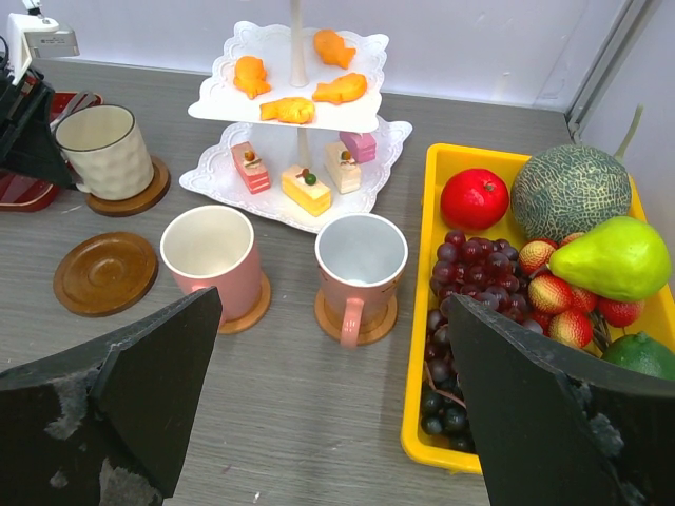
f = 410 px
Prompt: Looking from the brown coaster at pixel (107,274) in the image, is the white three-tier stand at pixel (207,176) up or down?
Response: up

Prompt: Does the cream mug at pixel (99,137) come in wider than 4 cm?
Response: Yes

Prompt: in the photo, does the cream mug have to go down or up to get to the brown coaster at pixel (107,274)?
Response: down

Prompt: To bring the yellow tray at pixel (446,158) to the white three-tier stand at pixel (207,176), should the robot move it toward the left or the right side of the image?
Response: left

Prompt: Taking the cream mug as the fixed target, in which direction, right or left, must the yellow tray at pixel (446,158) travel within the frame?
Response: left

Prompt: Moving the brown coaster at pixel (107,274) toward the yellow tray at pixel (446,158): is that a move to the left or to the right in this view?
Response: right

